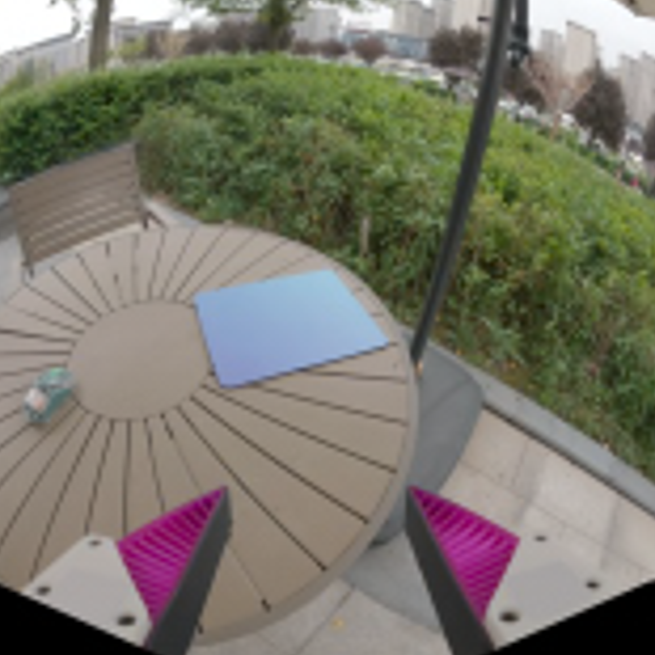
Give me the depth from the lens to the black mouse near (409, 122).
no black mouse in view
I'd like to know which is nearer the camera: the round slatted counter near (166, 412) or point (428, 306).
the round slatted counter near (166, 412)
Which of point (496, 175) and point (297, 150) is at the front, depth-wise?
point (496, 175)
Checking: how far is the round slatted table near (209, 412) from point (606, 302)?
~149.0cm
